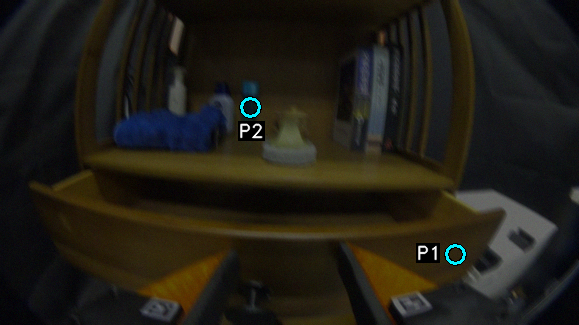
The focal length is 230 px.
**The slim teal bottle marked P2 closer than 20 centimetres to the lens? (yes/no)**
no

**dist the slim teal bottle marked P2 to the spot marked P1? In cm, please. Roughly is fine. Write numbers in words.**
fifty centimetres

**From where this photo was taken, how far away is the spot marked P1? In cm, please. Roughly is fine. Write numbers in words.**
sixteen centimetres

